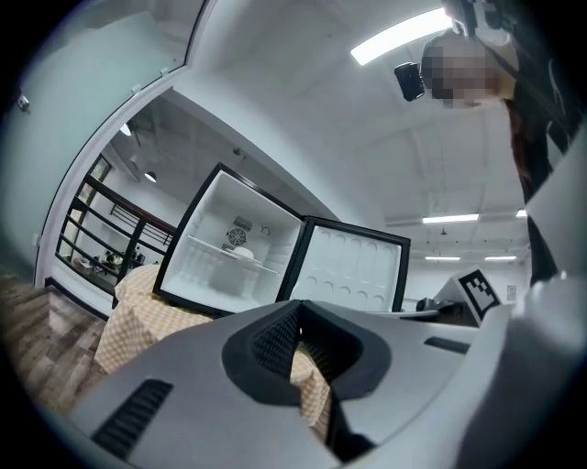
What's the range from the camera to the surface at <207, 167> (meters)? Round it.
Roughly 2.86 m.
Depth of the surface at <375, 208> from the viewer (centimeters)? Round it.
Roughly 359 cm.
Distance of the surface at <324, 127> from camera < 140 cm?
Nope.
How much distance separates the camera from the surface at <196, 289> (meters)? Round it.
Roughly 0.42 m.
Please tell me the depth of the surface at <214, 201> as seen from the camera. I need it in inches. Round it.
Roughly 22 in.
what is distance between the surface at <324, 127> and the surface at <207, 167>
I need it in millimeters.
Roughly 2788 mm.
